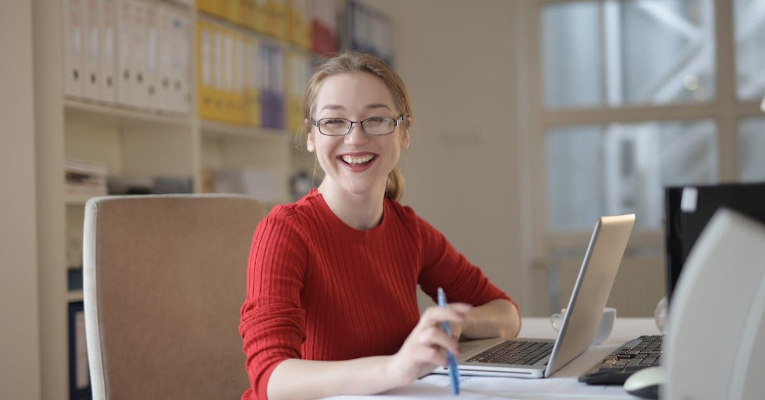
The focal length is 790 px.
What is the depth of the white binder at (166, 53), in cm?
276.6
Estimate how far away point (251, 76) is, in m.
3.287
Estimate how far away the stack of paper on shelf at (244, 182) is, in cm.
332.8
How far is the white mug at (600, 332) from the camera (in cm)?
152.5
